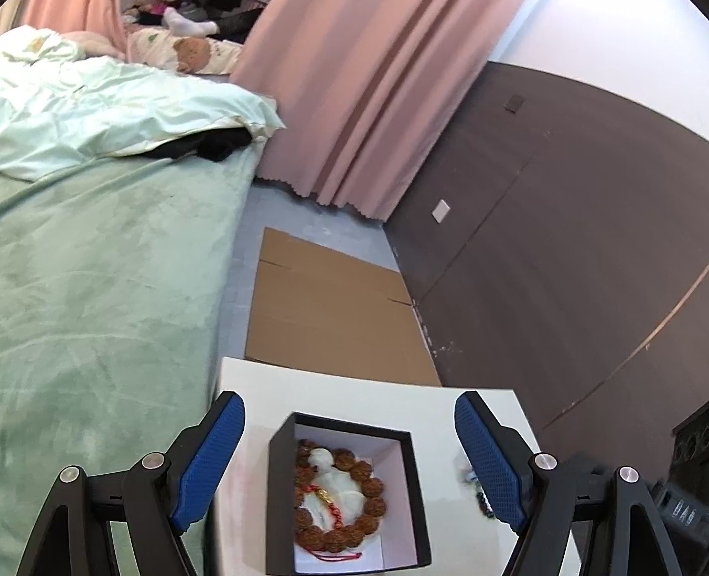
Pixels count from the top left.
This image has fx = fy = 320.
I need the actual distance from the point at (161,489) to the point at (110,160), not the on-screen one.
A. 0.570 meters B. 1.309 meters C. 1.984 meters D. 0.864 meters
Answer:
A
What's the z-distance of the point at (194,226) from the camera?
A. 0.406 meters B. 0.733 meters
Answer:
A
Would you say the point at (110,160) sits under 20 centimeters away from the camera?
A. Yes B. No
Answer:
B
